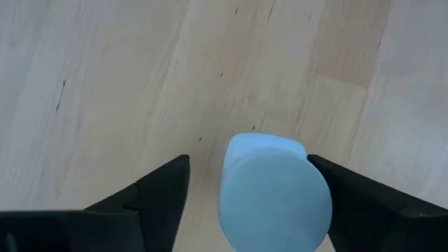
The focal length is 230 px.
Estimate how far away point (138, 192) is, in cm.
6.9
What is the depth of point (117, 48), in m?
0.158
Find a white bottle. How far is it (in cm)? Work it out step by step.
Pixel: (276, 198)
Edges: (220, 192), (329, 192)
Size in pixels = 329 - 220 = 109 px
Actual size: about 3.5 cm
Distance from the camera = focal length * actual size / size in pixels = 230 * 3.5 / 109 = 7.4 cm
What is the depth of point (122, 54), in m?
0.158
